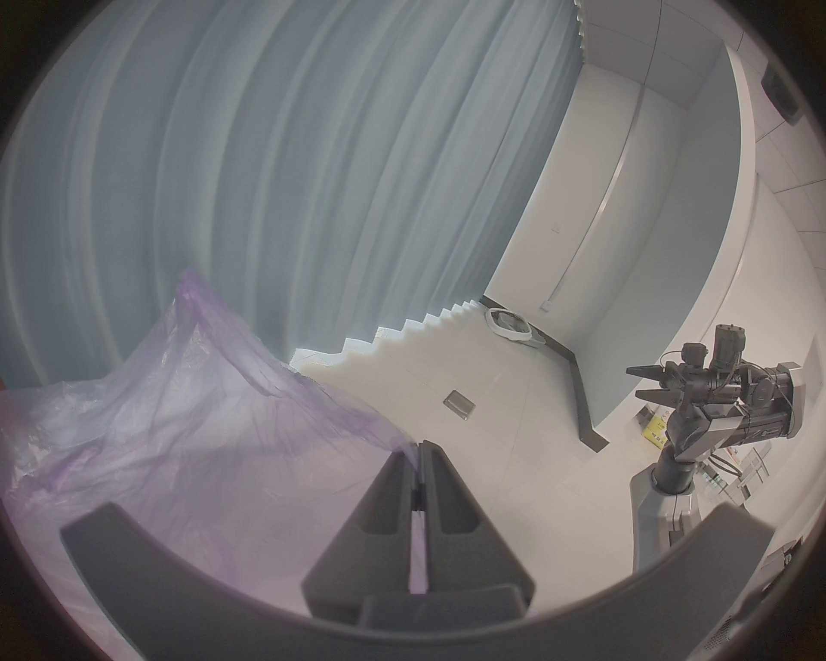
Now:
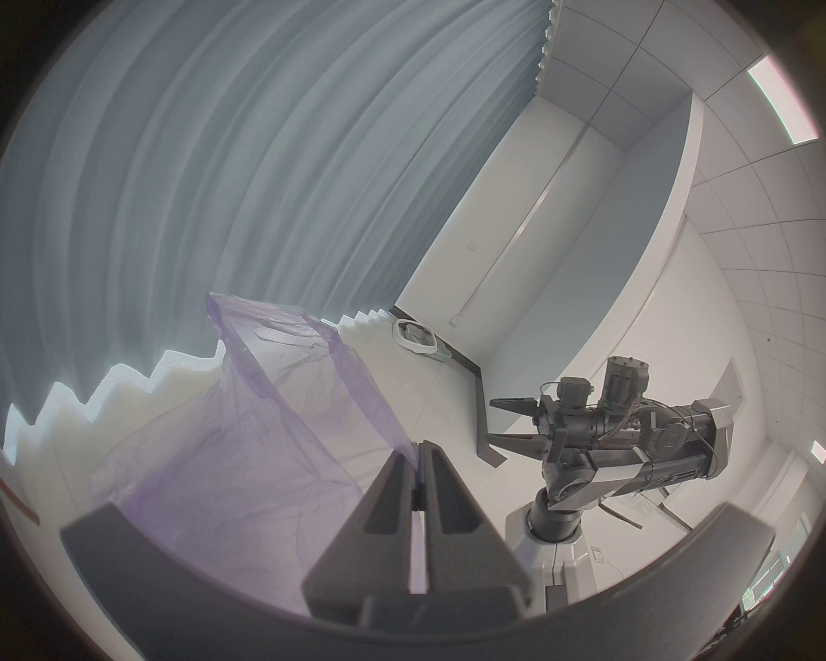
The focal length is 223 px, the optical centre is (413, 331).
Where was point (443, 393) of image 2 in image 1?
[542, 379]
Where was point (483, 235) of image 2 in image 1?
[565, 214]
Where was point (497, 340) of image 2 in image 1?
[590, 323]
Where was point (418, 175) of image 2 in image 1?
[502, 165]
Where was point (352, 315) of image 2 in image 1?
[449, 307]
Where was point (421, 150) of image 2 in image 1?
[502, 141]
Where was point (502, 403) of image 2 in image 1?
[636, 370]
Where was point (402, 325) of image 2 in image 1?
[494, 314]
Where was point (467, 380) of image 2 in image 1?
[562, 367]
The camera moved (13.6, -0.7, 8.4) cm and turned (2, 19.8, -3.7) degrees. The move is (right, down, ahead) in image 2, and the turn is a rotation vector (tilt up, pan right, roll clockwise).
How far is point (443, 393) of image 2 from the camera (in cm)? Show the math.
Same point in image 1: (542, 379)
Lens distortion: too large to triangulate
Depth by eye ≈ 146.2 cm
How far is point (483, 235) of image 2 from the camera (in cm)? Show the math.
Same point in image 1: (565, 214)
Lens distortion: too large to triangulate
Depth by eye ≈ 194.7 cm
